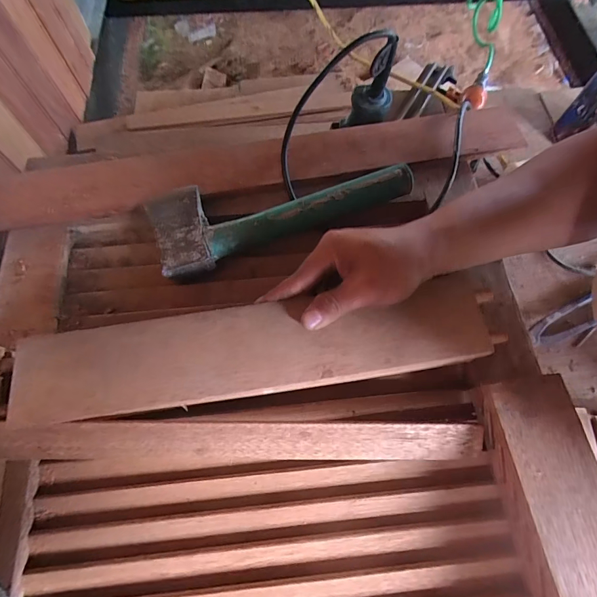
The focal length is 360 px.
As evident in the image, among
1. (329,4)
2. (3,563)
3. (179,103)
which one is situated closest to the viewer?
(3,563)

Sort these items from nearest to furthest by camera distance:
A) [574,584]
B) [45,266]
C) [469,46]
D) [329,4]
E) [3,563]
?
[574,584] → [3,563] → [45,266] → [329,4] → [469,46]

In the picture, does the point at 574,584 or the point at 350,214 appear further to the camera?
the point at 350,214

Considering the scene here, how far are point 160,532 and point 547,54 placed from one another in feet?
9.104

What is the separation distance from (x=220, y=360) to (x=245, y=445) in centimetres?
7.0

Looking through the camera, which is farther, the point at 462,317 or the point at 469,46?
the point at 469,46

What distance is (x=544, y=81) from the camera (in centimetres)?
206.0

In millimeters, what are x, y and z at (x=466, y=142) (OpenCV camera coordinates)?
(188, -176, 409)

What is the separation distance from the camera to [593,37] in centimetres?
105.2

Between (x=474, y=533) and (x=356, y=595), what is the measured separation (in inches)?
4.14

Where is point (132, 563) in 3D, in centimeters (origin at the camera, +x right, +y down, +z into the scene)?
(-12.8, 20.3, 28.0)

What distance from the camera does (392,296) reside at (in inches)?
11.07

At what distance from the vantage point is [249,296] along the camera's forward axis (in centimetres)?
36.6

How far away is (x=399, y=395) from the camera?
0.332 m

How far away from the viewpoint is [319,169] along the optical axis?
0.395m

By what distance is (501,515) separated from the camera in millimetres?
295

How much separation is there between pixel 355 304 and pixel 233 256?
0.146 meters

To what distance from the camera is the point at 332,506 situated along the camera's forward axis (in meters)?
0.296

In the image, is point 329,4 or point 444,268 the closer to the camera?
point 444,268

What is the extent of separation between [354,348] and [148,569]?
23.2 centimetres

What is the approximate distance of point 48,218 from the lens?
368mm

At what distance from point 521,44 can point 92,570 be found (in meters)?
2.960

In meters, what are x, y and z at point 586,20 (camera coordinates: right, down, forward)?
(0.808, -0.778, 1.020)
